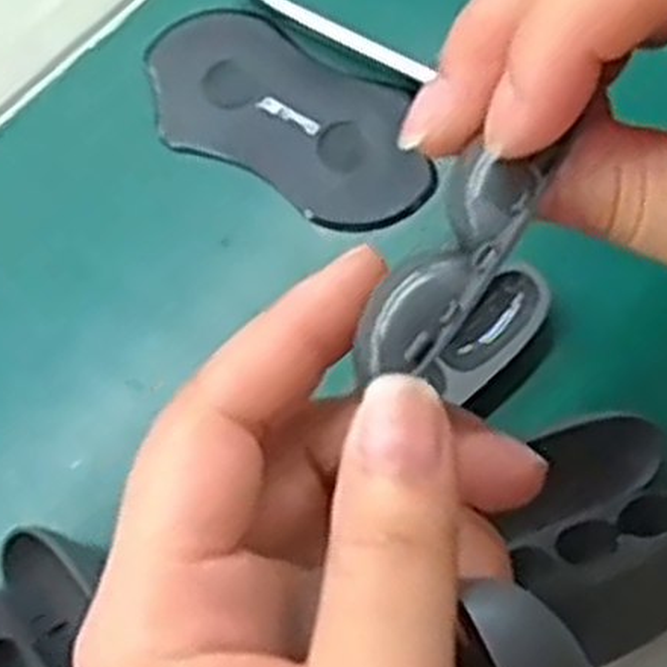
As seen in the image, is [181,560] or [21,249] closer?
[181,560]

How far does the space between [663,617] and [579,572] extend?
0.077ft

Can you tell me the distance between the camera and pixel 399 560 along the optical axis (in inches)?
6.85

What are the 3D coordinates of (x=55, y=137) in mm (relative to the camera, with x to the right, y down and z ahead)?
(-73, -51, 323)

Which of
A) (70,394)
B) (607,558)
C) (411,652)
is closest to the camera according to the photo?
(411,652)

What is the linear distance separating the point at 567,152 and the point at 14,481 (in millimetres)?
173

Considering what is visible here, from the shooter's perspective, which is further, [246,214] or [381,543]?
[246,214]

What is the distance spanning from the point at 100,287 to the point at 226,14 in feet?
0.264

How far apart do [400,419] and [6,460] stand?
0.504 ft

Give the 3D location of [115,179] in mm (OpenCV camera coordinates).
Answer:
(-56, -40, 318)

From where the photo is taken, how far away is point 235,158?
0.317 metres

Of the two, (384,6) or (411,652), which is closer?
(411,652)

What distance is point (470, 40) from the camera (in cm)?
19.6

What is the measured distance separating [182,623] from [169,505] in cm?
1.9

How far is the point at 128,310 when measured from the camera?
0.312 m

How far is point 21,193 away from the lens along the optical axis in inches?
12.58

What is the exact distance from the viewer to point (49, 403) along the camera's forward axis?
30.8 centimetres

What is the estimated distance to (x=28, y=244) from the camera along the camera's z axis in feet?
1.039

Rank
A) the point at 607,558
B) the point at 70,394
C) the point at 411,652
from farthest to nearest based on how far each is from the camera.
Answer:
1. the point at 70,394
2. the point at 607,558
3. the point at 411,652

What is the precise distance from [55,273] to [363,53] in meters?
0.098

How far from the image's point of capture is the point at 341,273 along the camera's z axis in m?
0.206

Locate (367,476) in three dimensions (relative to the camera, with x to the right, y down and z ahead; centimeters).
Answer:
(0.5, 2.2, 18.2)

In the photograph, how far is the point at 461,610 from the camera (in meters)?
0.179
